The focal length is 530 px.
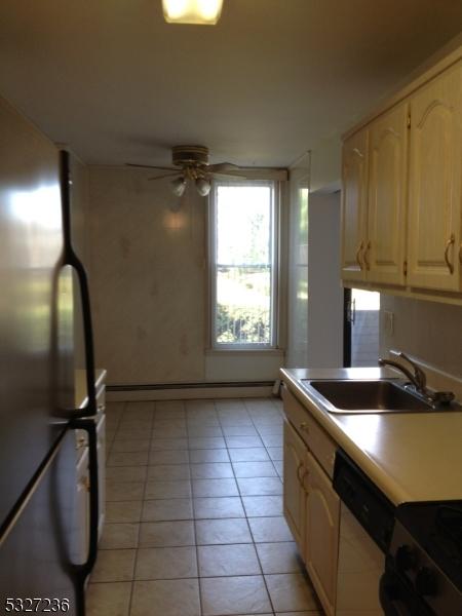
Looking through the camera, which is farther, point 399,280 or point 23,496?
point 399,280

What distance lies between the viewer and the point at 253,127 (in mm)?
3830

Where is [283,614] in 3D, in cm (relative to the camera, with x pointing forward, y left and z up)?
(222, -22, -127)

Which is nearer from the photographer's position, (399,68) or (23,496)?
(23,496)

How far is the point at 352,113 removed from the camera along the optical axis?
344cm

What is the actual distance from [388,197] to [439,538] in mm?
1425

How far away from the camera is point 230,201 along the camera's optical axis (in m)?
5.52

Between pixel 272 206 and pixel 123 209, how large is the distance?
1.52 m

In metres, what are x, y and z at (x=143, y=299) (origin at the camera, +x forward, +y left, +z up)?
(5.52, 0.91, 0.09)

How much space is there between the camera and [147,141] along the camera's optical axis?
164 inches

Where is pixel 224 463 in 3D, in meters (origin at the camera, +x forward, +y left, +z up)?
(3.90, 0.05, -1.14)

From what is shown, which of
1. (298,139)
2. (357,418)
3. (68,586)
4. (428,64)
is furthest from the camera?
(298,139)

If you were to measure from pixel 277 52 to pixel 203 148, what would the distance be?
1946mm

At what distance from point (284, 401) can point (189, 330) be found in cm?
300

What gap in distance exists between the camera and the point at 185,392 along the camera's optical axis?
18.6ft

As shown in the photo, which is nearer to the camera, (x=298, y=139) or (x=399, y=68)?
(x=399, y=68)

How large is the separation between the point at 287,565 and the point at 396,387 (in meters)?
1.01

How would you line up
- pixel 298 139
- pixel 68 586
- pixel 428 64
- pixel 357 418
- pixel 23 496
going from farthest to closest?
pixel 298 139 > pixel 428 64 > pixel 357 418 > pixel 68 586 > pixel 23 496

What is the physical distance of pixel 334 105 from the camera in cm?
327

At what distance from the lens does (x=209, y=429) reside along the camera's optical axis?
469 centimetres

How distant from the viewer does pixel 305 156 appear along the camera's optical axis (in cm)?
472

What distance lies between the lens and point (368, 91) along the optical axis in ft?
9.90

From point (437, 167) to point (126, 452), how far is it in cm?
319
